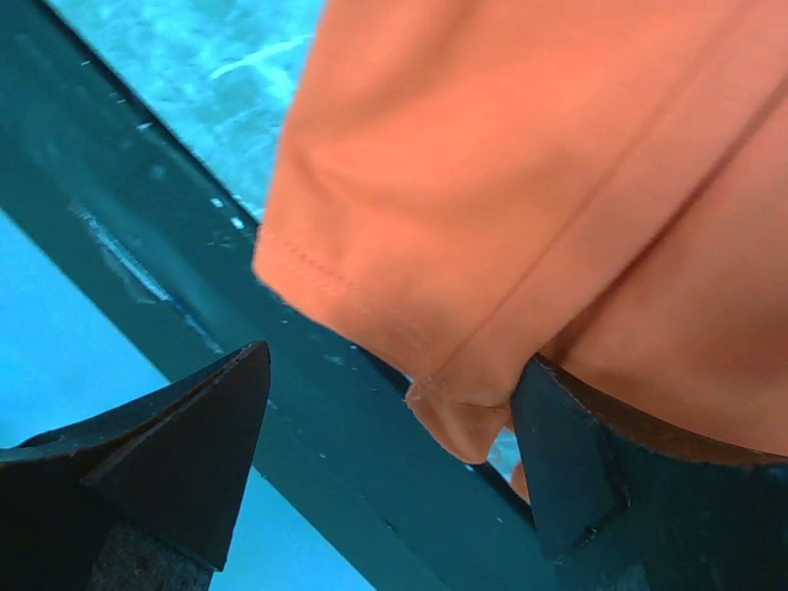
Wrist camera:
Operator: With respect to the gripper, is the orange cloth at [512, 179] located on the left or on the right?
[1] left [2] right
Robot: [2] right
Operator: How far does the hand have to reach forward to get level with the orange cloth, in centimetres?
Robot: 1.6cm
